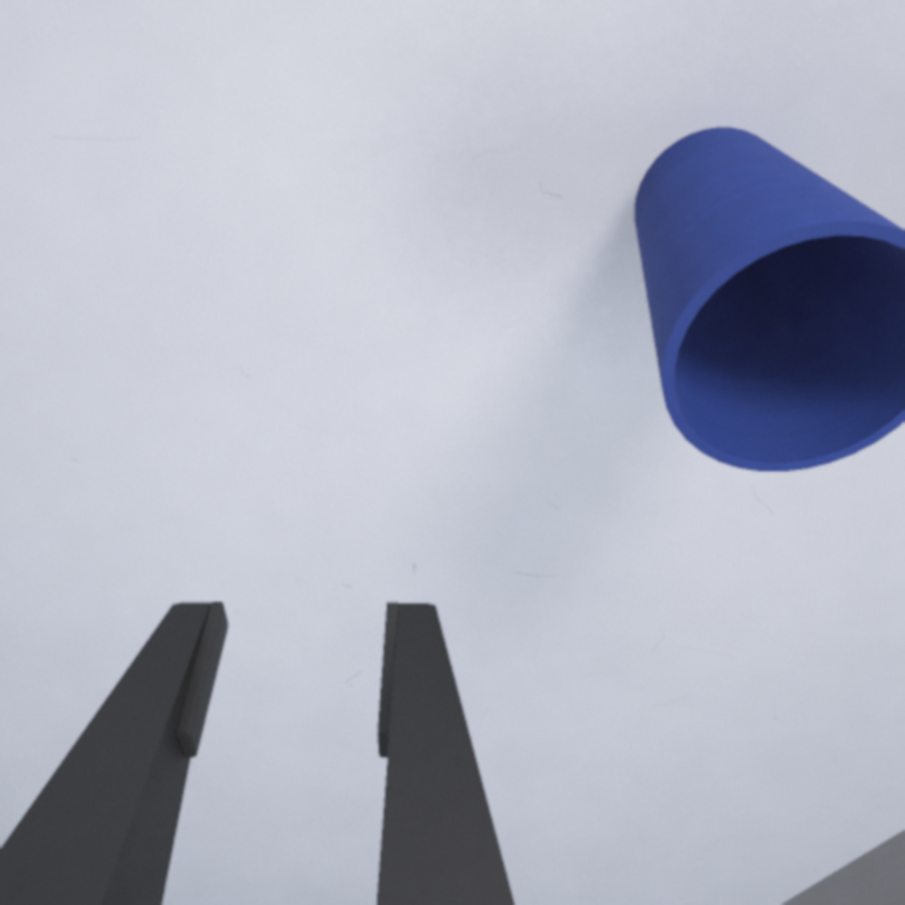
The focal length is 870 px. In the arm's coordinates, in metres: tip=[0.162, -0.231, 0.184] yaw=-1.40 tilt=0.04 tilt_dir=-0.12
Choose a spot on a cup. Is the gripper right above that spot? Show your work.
Cup: at (782, 319)
Going straight down, the gripper lands at: (364, 243)
Error right in the picture: about 0.122 m
Error up in the picture: about -0.005 m
Picture right, in the arm's axes = (cos(yaw), sin(yaw)) = (cos(-1.40), sin(-1.40)) = (0.170, -0.985)
Picture up, in the arm's axes = (-sin(yaw), cos(yaw)) = (0.985, 0.170)
Move = error right * picture right + error up * picture up = 0.122 * (0.170, -0.985) + (-0.005) * (0.985, 0.170) = (0.016, -0.121) m
New position = tip + move = (0.162, -0.231) + (0.016, -0.121) = (0.178, -0.352) m
Distance to move = sqrt(0.016^2 + (-0.121)^2) = 0.122 m
Lined up (within 0.02 m)? 0.122 >= 0.02, so no
